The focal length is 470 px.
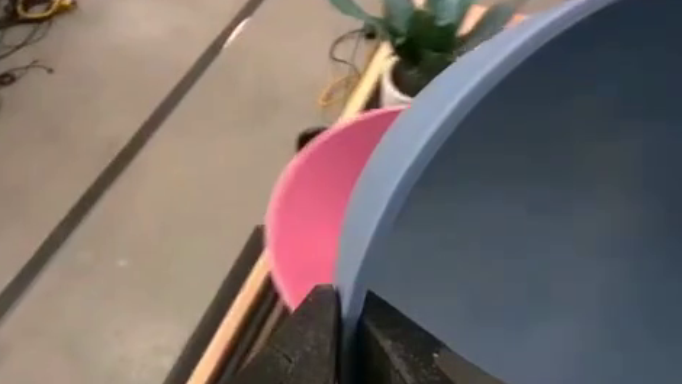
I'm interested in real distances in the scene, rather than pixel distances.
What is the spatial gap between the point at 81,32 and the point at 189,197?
1215 mm

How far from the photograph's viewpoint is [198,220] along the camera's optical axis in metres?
1.557

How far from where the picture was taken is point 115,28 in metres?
2.204

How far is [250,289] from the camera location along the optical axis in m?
0.487

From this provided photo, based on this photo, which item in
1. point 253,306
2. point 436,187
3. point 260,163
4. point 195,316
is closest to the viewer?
point 436,187

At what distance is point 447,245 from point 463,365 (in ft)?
0.227

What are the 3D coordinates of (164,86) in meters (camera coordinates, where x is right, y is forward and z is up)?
(-0.745, 1.952, 0.446)

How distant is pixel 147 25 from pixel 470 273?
2.404m

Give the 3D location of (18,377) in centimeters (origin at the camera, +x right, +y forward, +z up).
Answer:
(-96.3, 127.8, -55.2)

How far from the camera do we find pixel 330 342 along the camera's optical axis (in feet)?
0.246

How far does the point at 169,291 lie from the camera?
141.1 centimetres

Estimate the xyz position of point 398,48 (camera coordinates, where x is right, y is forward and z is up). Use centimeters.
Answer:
(6.0, 52.2, 15.3)

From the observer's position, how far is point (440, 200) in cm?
12.8

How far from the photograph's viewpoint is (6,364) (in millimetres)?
1303

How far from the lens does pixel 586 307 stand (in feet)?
0.515

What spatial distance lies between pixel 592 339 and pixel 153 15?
2.468 meters

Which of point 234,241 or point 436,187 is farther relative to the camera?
point 234,241

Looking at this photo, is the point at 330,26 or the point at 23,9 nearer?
the point at 330,26

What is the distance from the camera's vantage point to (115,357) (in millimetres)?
1299

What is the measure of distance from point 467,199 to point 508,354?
0.056 meters

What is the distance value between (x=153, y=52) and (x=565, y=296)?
2231mm

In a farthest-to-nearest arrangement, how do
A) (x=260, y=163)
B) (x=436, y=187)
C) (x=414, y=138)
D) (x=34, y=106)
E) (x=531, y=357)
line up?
(x=34, y=106)
(x=260, y=163)
(x=531, y=357)
(x=436, y=187)
(x=414, y=138)
